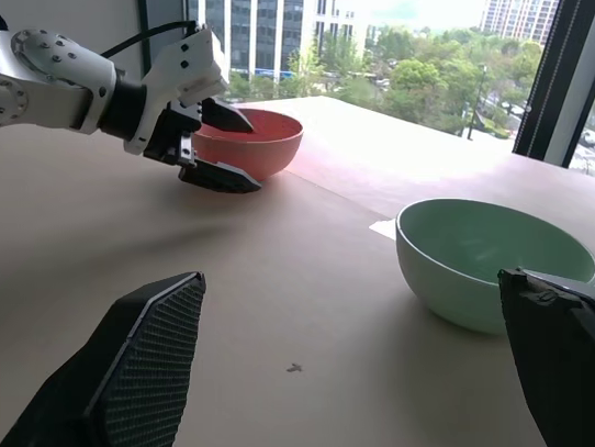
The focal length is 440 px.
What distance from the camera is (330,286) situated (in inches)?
12.49

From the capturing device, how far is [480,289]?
0.777 feet

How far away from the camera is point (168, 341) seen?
0.080 m

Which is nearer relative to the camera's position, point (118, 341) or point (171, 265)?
point (118, 341)

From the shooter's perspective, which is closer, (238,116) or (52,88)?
(52,88)

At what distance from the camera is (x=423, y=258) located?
255mm

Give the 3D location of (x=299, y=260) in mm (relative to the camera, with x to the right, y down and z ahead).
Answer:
(2, 30, 345)

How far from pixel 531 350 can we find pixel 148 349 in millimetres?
70

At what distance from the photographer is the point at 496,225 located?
339 mm

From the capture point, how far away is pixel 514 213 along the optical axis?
1.109 ft

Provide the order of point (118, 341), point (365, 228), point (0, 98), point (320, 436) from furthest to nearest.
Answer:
point (365, 228) → point (0, 98) → point (320, 436) → point (118, 341)

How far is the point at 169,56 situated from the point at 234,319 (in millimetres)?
211

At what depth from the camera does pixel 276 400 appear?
0.720 ft

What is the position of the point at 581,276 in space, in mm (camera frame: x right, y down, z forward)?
(178, 33, 263)

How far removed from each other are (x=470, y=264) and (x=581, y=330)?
0.930 ft

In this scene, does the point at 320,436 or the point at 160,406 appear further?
the point at 320,436

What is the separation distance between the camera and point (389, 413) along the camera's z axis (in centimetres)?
21.7

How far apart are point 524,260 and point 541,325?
276 mm

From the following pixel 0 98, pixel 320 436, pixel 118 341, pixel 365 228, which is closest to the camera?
pixel 118 341

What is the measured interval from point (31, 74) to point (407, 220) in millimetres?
276

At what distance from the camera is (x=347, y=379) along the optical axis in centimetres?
23.6

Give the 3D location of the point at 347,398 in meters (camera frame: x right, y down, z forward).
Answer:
(0.026, 0.092, 0.224)

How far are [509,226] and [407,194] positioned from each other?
0.176 meters
